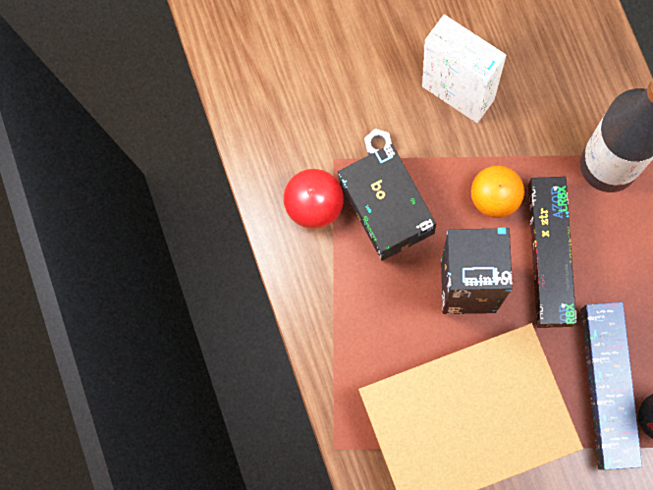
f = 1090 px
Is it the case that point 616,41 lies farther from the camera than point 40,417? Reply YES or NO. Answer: NO
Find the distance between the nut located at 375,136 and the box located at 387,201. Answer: about 0.4 ft
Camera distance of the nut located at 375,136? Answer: about 4.6 ft
